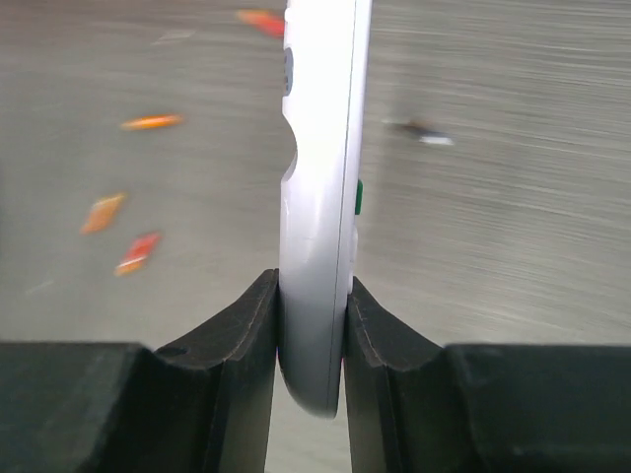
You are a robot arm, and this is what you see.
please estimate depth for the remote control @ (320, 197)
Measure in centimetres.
Around 9.8 cm.
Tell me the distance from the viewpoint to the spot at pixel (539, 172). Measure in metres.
Around 0.290 m.
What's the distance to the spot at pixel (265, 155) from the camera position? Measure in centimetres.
Around 33.3 cm.
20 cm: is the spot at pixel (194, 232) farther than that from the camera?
Yes.
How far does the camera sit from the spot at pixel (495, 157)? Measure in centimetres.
Around 29.6 cm.
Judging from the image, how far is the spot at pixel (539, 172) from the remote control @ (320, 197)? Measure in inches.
Around 10.2 in.
